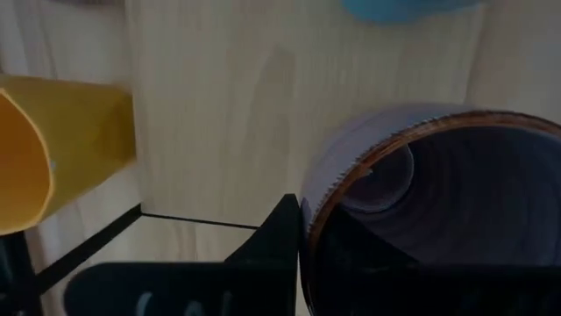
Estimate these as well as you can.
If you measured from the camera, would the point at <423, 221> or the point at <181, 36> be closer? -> the point at <423, 221>
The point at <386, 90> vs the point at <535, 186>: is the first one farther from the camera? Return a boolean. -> true
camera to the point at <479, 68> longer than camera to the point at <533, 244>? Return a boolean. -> true
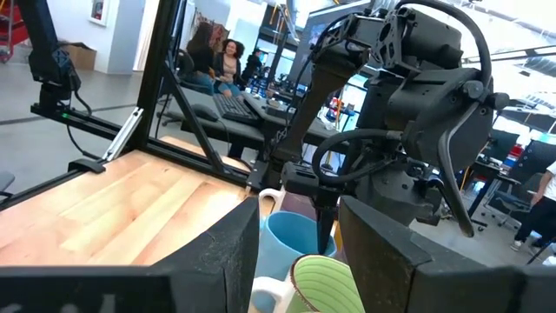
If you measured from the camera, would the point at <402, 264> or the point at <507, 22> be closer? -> the point at <402, 264>
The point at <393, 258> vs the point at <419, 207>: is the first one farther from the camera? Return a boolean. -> false
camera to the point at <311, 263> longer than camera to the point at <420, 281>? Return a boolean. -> true
